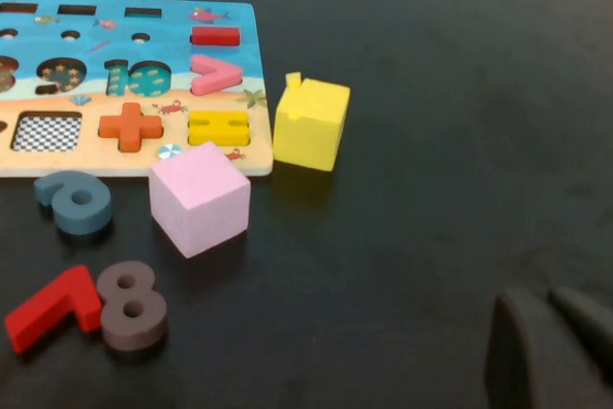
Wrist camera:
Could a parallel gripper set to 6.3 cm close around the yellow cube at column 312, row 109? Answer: yes
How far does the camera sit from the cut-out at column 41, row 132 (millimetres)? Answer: about 331 mm
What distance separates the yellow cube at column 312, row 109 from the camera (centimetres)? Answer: about 32.2 cm
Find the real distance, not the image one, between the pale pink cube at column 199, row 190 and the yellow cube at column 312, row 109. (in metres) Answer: about 0.080 m
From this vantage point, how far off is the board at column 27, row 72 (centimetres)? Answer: about 37.0 cm
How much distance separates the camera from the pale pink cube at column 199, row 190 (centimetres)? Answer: about 26.9 cm
